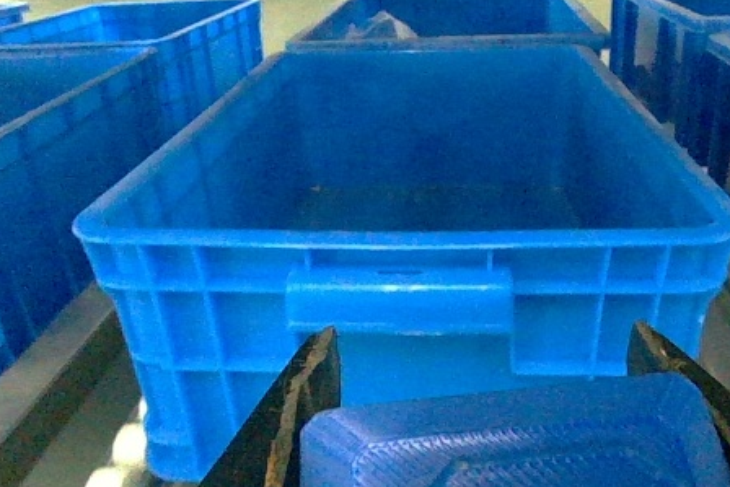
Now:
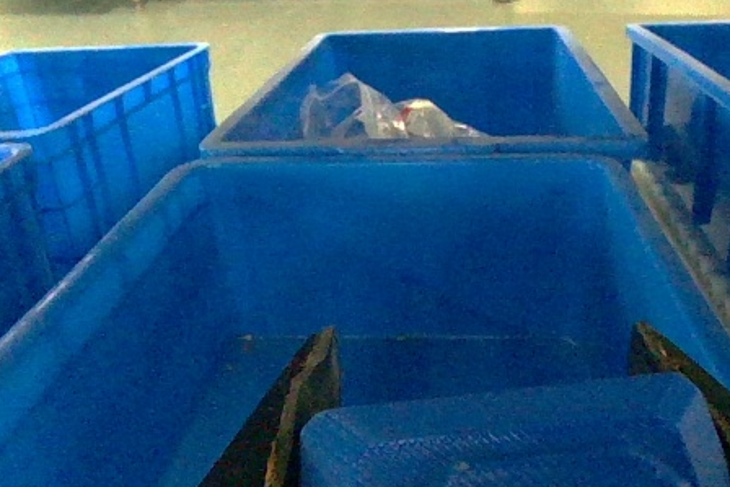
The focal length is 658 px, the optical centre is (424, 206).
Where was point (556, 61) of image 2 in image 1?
[548, 4]
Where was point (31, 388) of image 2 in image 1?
[219, 143]
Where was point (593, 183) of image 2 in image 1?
[570, 61]
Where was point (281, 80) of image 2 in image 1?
[330, 14]
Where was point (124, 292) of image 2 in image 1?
[254, 115]
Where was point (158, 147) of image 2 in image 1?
[227, 73]
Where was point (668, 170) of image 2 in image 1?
[638, 91]
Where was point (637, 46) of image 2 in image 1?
out of view
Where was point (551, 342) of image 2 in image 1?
[541, 187]
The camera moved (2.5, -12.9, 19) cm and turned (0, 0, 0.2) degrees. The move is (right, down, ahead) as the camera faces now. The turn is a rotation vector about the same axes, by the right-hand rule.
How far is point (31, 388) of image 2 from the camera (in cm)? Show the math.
In image 1: (219, 143)
Lens distortion: small
Without the rotation = (219, 143) rotated by (0, 0, -0.2) degrees = (219, 144)
Shift in y = 144 - 388 = -244 px
Pixels from centre = 144 - 206 = -62 px
Depth = (focal length × move down - pixels from centre × move ahead) / shift = (658 × (-12.9) - (-62) × 19) / (-244) = (-8488.2 - (-1178)) / (-244) = -7310.2 / (-244) = 30.0 cm
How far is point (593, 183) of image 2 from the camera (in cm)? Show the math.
In image 1: (570, 61)
Lens distortion: small
Without the rotation = (570, 61) rotated by (0, 0, -0.2) degrees = (569, 60)
Shift in y = 60 - 183 = -123 px
Pixels from centre = 60 - 206 = -146 px
Depth = (focal length × move down - pixels from centre × move ahead) / shift = (658 × (-12.9) - (-146) × 19) / (-123) = (-8488.2 - (-2774)) / (-123) = -5714.2 / (-123) = 46.5 cm
